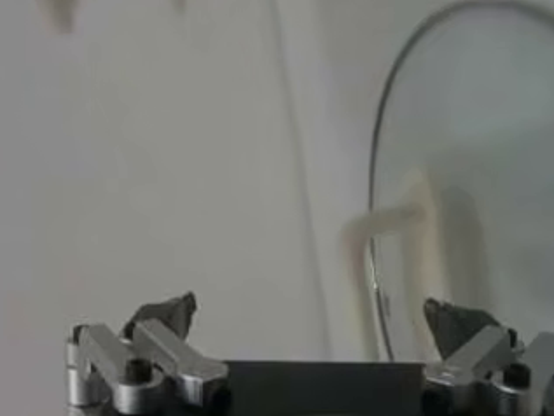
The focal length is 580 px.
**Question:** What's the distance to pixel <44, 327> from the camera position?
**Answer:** It's about 57.6 cm away.

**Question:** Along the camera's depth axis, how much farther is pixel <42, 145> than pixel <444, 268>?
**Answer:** 33.8 cm, approximately.

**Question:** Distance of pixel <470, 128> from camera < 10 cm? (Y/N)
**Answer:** N

